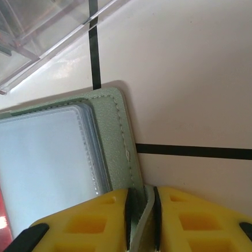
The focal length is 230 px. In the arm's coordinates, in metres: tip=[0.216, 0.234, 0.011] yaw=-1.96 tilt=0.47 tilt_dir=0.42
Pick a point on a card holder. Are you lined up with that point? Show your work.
Card holder: pixel (117, 130)
Where the gripper would land: (143, 200)
Error right in the picture ≈ -0.011 m
Error up in the picture ≈ 0.028 m
Picture right, in the arm's axes = (cos(yaw), sin(yaw)) = (cos(-1.96), sin(-1.96)) = (-0.379, -0.925)
Picture up, in the arm's axes = (-sin(yaw), cos(yaw)) = (0.925, -0.379)
Move = error right * picture right + error up * picture up = -0.011 * (-0.379, -0.925) + 0.028 * (0.925, -0.379) = (0.030, 0.000) m
Target = tip + move = (0.216, 0.234) + (0.030, 0.000) = (0.246, 0.234) m
Distance to move = sqrt(0.030^2 + 0.000^2) = 0.030 m
Lined up (within 0.02 m)? 0.030 >= 0.02, so no
